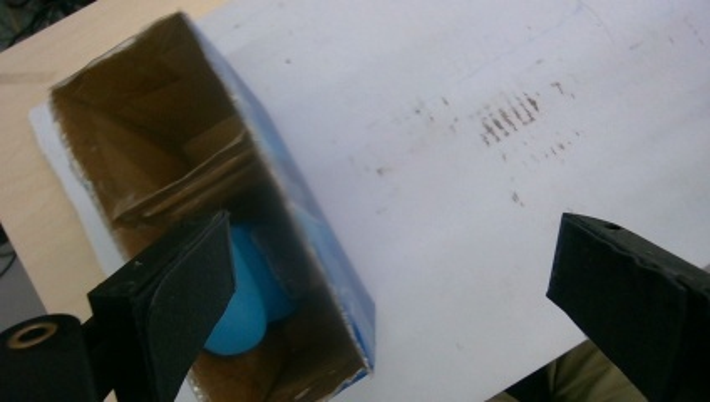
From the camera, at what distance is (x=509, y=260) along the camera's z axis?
0.377m

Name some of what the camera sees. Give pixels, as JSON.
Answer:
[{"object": "box", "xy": [277, 208]}]

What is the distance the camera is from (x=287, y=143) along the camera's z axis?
1.265ft

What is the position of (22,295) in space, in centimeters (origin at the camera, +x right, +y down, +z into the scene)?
(-97.6, 27.6, 105.8)

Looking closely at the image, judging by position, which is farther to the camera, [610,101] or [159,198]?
[610,101]

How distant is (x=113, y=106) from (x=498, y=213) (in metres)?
0.361

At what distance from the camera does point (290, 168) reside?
1.026 feet

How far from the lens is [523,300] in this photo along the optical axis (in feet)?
1.228

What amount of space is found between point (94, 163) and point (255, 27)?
0.242 m

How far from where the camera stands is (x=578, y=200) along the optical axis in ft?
1.252

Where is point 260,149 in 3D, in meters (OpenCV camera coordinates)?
(-0.056, -0.030, 0.213)

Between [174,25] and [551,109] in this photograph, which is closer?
[174,25]

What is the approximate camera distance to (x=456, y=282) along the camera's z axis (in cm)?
37.5

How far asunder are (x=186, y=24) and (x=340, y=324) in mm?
287

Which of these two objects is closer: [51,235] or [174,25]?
[174,25]

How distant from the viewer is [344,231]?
37.8 cm

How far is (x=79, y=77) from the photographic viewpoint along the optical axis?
0.240 metres
